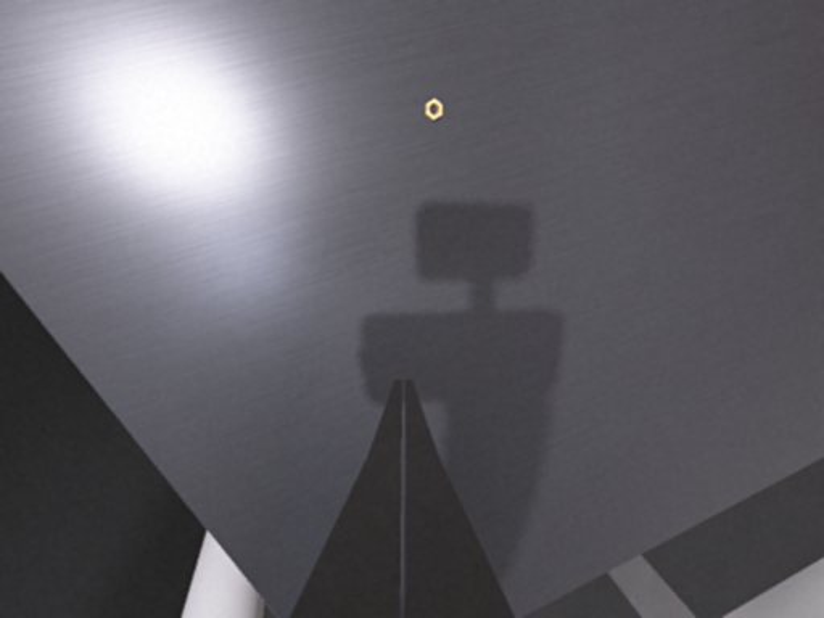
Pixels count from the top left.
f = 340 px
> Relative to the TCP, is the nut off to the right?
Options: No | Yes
Yes
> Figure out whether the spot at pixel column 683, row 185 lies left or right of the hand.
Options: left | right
right
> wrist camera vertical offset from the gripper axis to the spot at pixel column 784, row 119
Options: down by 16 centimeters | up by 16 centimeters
up by 16 centimeters
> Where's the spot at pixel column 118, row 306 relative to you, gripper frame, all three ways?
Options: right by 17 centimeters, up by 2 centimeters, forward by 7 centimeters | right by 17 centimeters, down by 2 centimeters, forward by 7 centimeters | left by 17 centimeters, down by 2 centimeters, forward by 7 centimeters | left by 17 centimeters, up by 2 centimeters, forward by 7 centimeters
left by 17 centimeters, up by 2 centimeters, forward by 7 centimeters
